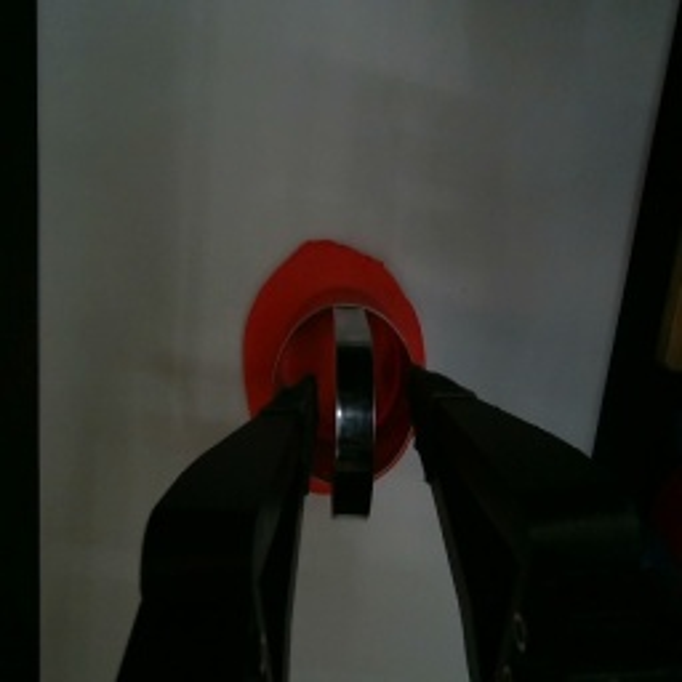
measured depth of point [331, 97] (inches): 7.6
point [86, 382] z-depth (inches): 8.0
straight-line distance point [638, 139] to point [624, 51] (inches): 1.3
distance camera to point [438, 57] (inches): 7.7
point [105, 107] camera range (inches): 7.3
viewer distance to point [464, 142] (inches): 7.9
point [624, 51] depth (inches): 7.9
